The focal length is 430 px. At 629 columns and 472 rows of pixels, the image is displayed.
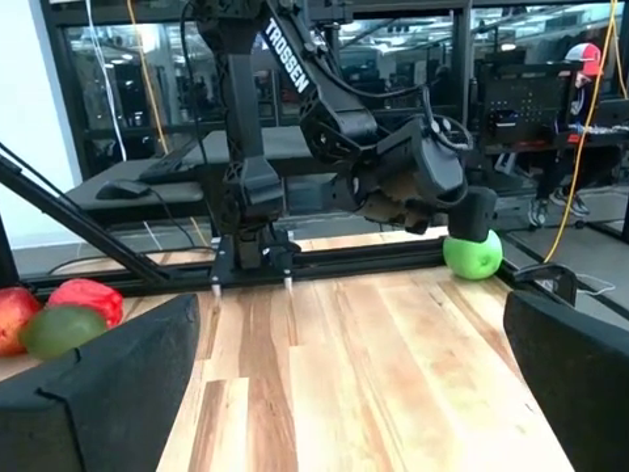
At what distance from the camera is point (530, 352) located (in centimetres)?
9.5

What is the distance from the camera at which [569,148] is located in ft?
7.804

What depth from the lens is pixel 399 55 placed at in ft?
11.210

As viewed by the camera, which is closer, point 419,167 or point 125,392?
point 125,392

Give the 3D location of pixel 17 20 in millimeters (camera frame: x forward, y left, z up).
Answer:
(2817, 1977, 1435)

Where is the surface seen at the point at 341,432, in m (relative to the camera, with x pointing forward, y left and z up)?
(0.366, -0.023, -0.169)

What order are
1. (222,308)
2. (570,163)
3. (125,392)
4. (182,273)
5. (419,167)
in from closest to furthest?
(125,392) → (419,167) → (222,308) → (182,273) → (570,163)

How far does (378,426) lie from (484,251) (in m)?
0.321

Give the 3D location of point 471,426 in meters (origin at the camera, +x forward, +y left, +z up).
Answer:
(0.360, -0.134, -0.164)

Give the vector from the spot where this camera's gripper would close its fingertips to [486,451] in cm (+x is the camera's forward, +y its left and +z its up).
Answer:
(22.6, -12.6, -15.4)

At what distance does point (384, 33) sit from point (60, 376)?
3.741 metres

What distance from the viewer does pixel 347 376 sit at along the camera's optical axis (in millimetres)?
434

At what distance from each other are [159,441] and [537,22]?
4163 mm

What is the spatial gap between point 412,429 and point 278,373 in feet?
0.490

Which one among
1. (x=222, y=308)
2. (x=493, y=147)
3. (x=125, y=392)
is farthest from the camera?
(x=493, y=147)

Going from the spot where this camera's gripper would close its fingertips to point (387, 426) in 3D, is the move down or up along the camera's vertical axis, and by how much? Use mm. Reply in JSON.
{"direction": "down", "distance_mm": 147}

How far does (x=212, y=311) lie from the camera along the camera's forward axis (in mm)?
579

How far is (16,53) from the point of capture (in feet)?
9.357

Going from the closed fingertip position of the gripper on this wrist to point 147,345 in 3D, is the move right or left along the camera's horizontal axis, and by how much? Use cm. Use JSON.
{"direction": "left", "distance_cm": 4.3}

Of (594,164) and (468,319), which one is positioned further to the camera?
(594,164)

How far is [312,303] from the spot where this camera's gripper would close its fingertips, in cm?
48.3

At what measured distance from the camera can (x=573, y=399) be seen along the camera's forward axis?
3.21 inches

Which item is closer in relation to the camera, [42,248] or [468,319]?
[468,319]

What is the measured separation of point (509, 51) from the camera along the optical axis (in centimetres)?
342.7

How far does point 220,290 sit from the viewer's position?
0.633m

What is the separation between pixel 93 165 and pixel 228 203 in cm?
331.0

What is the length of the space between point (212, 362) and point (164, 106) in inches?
129.37
